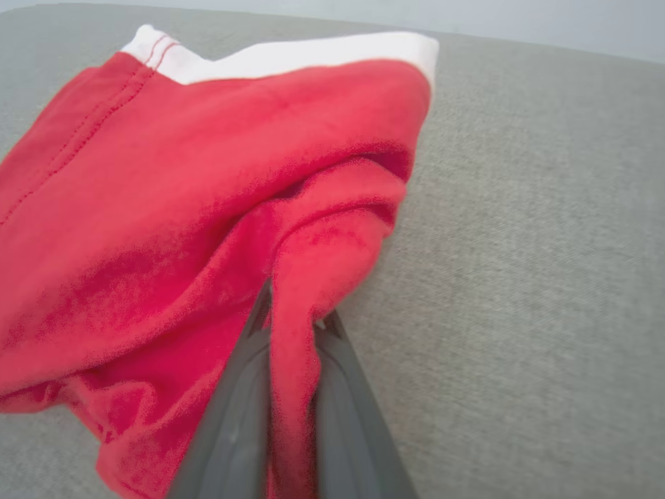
(1) i need the depth for point column 628, row 134
(Unit: centimetres) Answer in JSON.
Solution: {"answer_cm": 17.9}
(2) What's the depth to point column 476, row 59? (Unit: centimetres) Answer in JSON.
Solution: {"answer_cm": 23.6}
(3) How far back from the lens is point column 453, row 345? (Unit: centimetres) Answer in JSON.
Solution: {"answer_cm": 11.6}
(4) Estimate the distance from the camera to point column 542, row 322. (Unit: centimetres) Answer in JSON.
Solution: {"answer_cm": 12.0}
(5) Is point column 567, row 90 set back farther from the camera than point column 381, row 305? Answer in JSON.
Solution: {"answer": true}
(6) Give me the range from the camera to point column 541, row 301. (Unit: centimetres) Answer in JSON.
Solution: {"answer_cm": 12.4}
